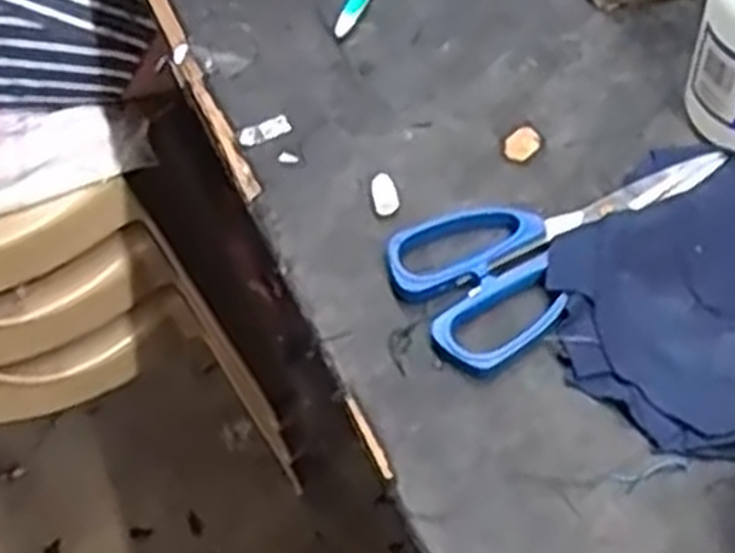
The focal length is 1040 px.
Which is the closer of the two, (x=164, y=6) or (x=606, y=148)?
(x=606, y=148)

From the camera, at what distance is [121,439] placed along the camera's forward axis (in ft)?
4.539

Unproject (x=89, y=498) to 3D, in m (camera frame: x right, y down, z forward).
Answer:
(-0.353, 0.280, 1.354)

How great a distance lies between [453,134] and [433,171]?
0.028 m

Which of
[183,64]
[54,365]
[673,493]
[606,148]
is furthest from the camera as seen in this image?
[54,365]

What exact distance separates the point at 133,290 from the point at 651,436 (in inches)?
22.77

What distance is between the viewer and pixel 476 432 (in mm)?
450

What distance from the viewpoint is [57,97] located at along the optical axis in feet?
2.699

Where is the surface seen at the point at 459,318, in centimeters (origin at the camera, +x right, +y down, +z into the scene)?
(4.2, 1.9, 47.6)

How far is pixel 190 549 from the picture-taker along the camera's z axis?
1.312 meters

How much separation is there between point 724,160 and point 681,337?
0.360ft

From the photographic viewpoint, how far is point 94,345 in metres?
0.937

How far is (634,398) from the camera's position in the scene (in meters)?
0.449

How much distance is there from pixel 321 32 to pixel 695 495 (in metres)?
0.328

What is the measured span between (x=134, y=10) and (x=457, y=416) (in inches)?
18.54

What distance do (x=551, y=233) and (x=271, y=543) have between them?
2.949 feet

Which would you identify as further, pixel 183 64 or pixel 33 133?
pixel 33 133

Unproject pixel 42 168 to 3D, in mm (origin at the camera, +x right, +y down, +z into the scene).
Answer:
(-251, -83, 811)

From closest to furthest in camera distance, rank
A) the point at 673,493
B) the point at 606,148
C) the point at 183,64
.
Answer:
the point at 673,493, the point at 606,148, the point at 183,64

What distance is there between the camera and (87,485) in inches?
53.61

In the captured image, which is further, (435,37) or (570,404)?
(435,37)

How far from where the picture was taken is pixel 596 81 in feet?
1.861

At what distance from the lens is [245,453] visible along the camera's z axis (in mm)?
1354
